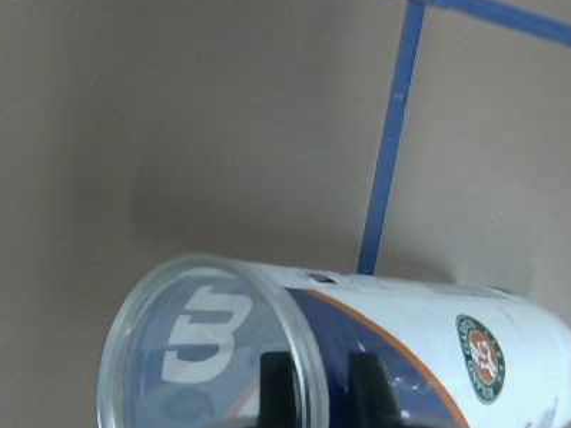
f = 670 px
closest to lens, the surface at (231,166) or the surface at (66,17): The surface at (66,17)
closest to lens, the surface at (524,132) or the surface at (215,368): The surface at (215,368)
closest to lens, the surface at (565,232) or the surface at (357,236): The surface at (357,236)
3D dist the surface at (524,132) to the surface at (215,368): 213 millimeters
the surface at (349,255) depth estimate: 305 millimeters
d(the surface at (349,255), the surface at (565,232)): 139 millimeters
